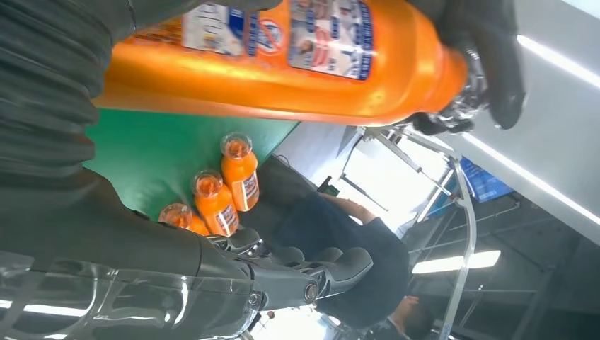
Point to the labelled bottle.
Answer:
[297,64]

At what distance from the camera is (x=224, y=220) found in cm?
58.1

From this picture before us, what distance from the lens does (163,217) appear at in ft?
1.609

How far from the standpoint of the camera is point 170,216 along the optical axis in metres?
0.489
